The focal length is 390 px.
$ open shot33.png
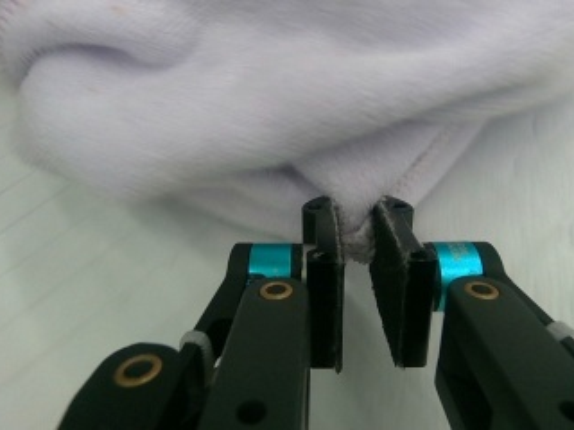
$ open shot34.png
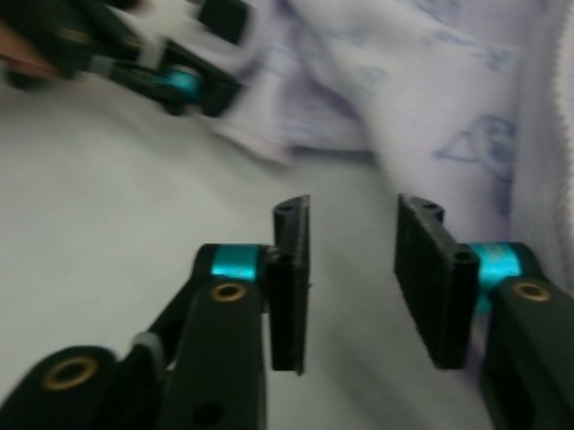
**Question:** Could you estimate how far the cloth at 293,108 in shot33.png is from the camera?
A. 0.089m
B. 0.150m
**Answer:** A. 0.089m

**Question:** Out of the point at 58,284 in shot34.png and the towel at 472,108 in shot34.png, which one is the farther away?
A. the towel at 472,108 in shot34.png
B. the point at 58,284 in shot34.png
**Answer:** B. the point at 58,284 in shot34.png

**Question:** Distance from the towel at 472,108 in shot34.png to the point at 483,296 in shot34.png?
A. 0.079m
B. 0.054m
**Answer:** A. 0.079m

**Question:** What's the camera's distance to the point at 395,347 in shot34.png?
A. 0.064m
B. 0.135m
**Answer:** B. 0.135m

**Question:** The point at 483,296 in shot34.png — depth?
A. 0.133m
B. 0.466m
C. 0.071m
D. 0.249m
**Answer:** C. 0.071m

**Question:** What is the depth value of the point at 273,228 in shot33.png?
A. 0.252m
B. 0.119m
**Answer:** B. 0.119m

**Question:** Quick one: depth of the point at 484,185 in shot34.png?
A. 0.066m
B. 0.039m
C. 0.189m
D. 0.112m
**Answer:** D. 0.112m

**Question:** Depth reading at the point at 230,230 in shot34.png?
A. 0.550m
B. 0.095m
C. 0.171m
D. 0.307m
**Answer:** C. 0.171m

